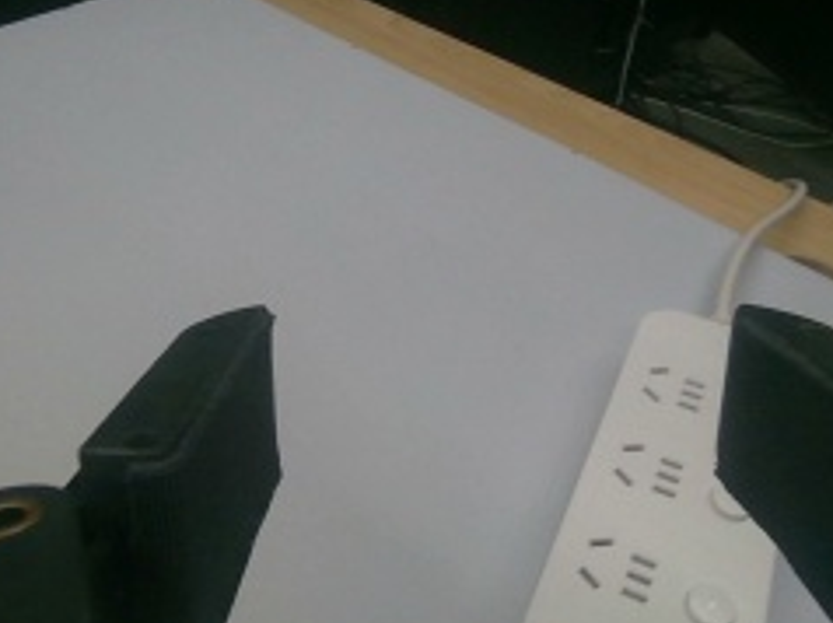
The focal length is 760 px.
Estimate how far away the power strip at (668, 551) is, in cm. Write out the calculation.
True size ≈ 6.4 cm
Endpoints: (569, 513), (768, 590)
Size in the image = sqrt((768 - 569)^2 + (590 - 513)^2) = 213 px
Depth = focal length * true size / size in the image = 760 * 6.4 / 213 = 22.8 cm
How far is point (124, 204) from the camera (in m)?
0.415
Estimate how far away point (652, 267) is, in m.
0.390
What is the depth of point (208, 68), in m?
0.533
